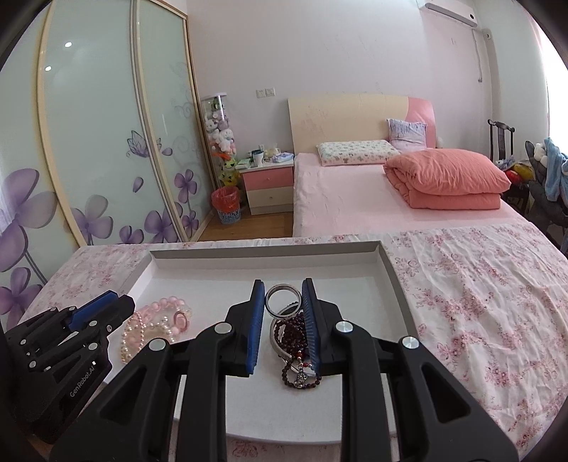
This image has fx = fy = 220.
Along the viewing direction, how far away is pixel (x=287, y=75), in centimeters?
168.8
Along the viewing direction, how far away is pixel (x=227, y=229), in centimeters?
192.1
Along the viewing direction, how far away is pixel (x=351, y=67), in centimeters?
158.4
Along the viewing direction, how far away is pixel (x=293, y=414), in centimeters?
12.6
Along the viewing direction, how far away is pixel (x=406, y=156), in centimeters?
104.4
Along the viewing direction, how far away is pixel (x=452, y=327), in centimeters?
15.9
